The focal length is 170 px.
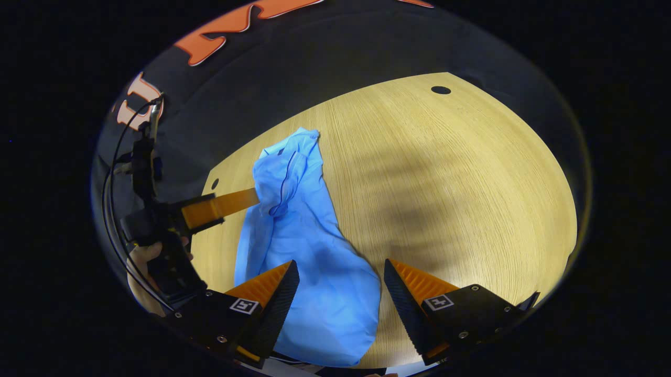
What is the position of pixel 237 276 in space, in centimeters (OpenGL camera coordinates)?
(-19.4, -18.7, -24.8)

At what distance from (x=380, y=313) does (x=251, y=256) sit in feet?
0.761

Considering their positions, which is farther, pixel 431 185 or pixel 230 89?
pixel 230 89

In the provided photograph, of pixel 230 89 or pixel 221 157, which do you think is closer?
pixel 230 89

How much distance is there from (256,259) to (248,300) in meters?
0.211

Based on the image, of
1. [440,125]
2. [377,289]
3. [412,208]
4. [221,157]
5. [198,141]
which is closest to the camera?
[377,289]

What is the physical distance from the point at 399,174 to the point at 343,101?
0.346 meters

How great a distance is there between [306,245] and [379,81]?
1.815 feet

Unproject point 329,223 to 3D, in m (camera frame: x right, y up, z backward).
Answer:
(-0.010, -0.052, -0.243)

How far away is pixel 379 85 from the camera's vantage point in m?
0.410

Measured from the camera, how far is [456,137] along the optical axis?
0.223 metres

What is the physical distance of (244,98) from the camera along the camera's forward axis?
0.388 m

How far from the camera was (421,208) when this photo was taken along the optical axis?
0.200 meters

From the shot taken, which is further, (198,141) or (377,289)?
(198,141)

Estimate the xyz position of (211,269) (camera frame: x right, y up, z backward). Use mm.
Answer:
(-353, -246, -326)

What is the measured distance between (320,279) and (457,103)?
0.480 meters

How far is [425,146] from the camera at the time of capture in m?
0.243

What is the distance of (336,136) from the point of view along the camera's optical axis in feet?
1.153

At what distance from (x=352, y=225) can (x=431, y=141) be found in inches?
8.20

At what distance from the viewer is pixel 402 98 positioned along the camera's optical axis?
1.100ft

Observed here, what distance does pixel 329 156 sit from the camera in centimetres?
32.6

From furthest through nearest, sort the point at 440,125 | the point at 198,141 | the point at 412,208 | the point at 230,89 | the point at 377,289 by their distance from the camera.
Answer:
the point at 198,141 → the point at 230,89 → the point at 440,125 → the point at 412,208 → the point at 377,289

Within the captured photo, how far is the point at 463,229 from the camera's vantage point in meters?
0.161
